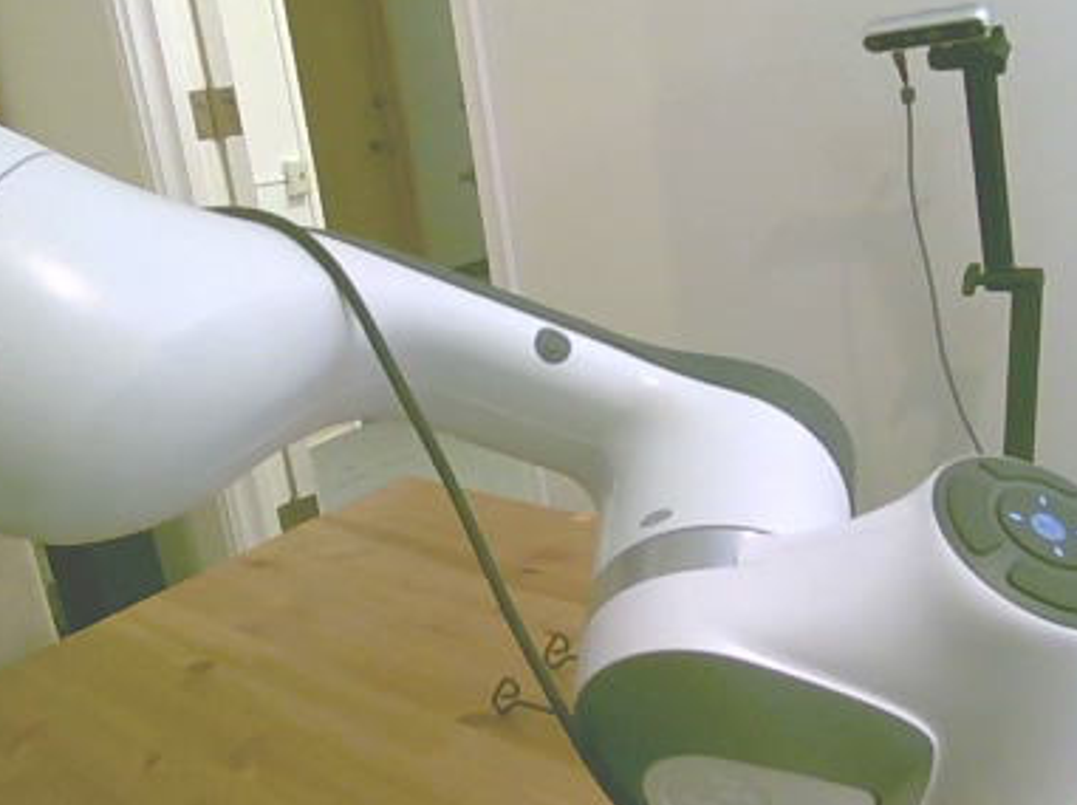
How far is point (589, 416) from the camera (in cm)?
41.8
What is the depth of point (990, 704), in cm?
31.3
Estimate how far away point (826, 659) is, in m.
0.320
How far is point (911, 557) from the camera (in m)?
0.317
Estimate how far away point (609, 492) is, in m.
0.414
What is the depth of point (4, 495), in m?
0.295
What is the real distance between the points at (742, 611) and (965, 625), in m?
0.062
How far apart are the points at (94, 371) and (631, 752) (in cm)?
18.8
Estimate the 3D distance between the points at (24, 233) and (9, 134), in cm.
5.0
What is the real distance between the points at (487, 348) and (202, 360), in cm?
11.7
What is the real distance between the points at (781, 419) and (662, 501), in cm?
6.2
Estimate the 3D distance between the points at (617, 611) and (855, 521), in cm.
7.9
